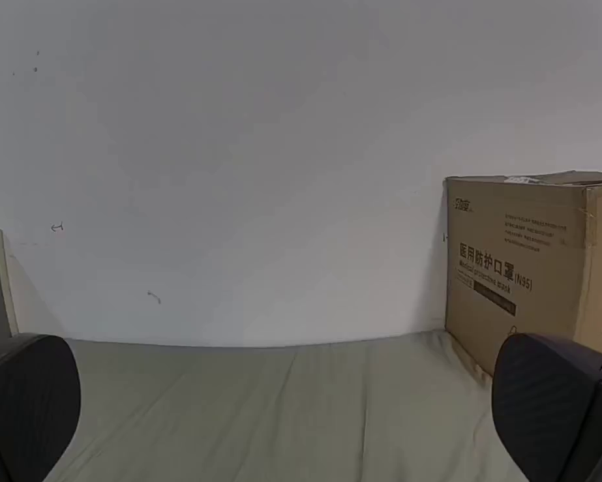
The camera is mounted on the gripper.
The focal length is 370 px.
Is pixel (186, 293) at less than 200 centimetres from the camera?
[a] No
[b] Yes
[b]
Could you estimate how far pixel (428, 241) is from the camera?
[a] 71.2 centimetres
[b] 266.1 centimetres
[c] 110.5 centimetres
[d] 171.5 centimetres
[c]
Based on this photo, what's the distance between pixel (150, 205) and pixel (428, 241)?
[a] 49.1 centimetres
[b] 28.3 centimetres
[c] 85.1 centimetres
[c]
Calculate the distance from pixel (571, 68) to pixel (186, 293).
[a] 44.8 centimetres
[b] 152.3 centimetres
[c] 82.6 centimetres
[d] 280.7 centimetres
[b]
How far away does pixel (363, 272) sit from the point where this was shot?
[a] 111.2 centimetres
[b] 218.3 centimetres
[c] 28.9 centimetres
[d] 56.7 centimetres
[a]
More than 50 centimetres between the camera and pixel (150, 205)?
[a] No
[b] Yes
[b]
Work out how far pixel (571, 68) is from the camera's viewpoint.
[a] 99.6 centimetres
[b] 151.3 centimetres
[a]
